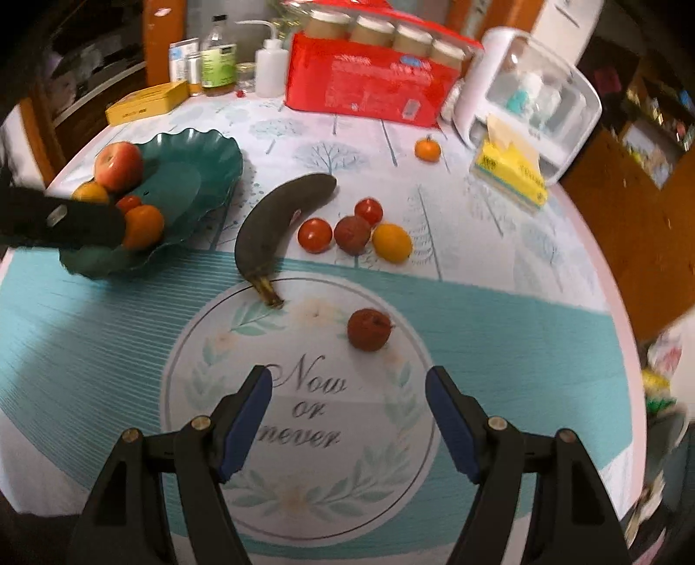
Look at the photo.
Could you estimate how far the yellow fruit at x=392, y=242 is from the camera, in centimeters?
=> approximately 21.8 centimeters
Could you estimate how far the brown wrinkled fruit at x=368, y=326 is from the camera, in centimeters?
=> approximately 17.6 centimeters
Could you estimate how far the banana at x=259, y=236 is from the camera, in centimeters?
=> approximately 19.2 centimeters
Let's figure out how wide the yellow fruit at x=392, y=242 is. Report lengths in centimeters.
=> approximately 3.6 centimeters
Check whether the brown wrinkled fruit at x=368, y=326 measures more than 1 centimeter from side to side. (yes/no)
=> yes
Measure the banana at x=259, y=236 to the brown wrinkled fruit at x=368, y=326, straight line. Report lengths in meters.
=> approximately 0.107 meters
